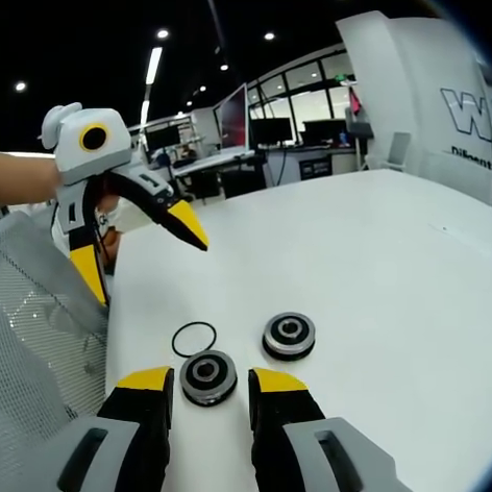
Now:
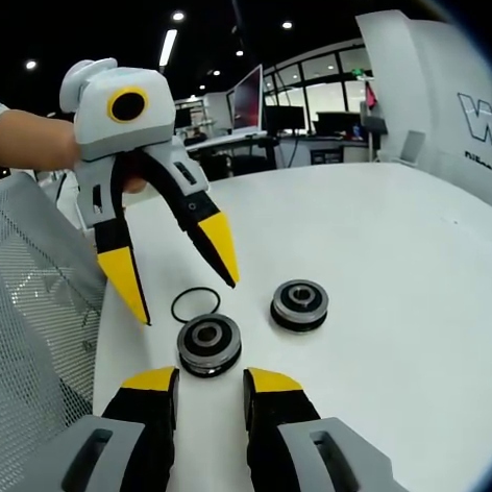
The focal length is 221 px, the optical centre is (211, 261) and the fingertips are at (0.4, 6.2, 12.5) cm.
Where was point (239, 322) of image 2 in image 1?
[233, 357]
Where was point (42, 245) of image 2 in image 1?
[40, 280]
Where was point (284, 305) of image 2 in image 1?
[274, 339]
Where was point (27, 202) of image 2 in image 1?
[25, 241]
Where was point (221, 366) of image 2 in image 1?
[220, 396]
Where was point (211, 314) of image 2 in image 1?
[208, 350]
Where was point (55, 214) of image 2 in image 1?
[52, 251]
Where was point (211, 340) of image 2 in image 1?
[209, 375]
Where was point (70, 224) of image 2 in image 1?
[66, 259]
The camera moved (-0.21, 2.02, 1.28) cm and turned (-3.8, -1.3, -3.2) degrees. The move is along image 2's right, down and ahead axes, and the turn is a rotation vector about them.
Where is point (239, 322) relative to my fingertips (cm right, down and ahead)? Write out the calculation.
In image 1: (233, 357)
Lens distortion: too large to triangulate
Estimated depth: about 16.4 cm
Right of the camera: about 2.2 cm
Down from the camera: about 4.7 cm
Offset = (right, down, depth) - fingertips = (2.2, 4.7, 16.4) - (0.4, 6.2, 12.5) = (1.8, -1.5, 3.9) cm
Is that point where the fingertips would close? no
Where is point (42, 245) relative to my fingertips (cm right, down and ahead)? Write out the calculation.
In image 1: (40, 280)
Lens distortion: too large to triangulate
Estimated depth: about 19.4 cm
Right of the camera: about -18.8 cm
Down from the camera: about -1.8 cm
Offset = (right, down, depth) - fingertips = (-18.8, -1.8, 19.4) - (0.4, 6.2, 12.5) = (-19.2, -8.0, 6.9) cm
Is that point where the fingertips would close? no
